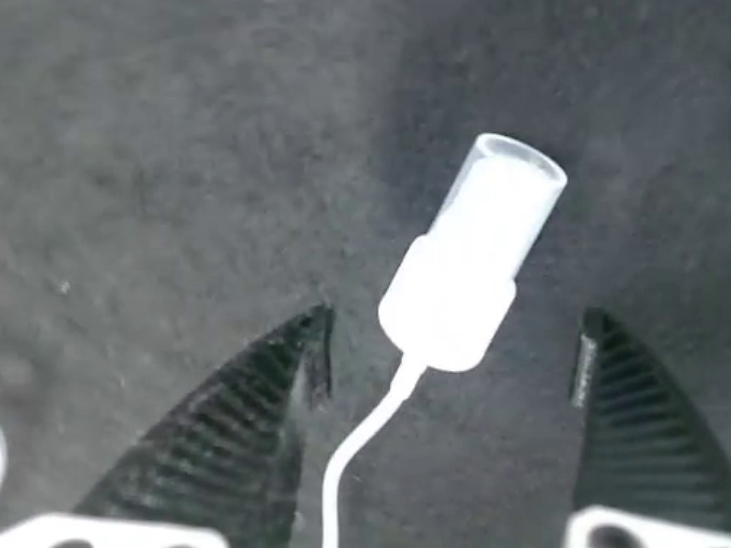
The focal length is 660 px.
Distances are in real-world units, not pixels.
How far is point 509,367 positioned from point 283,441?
0.068 m

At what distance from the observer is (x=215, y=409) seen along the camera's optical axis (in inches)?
4.14

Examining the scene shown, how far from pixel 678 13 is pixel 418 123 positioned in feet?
0.152

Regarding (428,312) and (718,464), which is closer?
(718,464)

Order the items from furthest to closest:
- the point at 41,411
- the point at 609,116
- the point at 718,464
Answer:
the point at 41,411 > the point at 609,116 > the point at 718,464

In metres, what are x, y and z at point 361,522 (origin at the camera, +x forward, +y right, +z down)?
(0.190, -0.001, 0.070)

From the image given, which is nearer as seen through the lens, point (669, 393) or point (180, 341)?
point (669, 393)

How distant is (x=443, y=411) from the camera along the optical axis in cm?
16.2

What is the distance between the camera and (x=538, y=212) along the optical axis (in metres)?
0.120

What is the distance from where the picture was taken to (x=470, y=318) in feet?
0.411

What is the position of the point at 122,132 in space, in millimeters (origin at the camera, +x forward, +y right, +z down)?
(129, -47, -27)

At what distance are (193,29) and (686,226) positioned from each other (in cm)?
9.8

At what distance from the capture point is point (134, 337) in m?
0.160

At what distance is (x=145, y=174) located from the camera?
0.134 meters

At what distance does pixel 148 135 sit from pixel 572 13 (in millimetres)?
81

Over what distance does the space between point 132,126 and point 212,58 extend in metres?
0.022

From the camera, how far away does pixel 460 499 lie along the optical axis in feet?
0.589

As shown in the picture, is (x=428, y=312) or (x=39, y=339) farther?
(x=39, y=339)

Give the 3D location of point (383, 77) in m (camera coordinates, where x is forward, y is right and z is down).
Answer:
(0.115, 0.003, -0.035)

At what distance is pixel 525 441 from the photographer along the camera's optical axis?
0.538 ft

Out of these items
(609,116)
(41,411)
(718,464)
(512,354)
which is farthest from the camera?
(41,411)

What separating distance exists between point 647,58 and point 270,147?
6.9cm

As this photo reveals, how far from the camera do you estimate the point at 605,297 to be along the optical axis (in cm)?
13.6
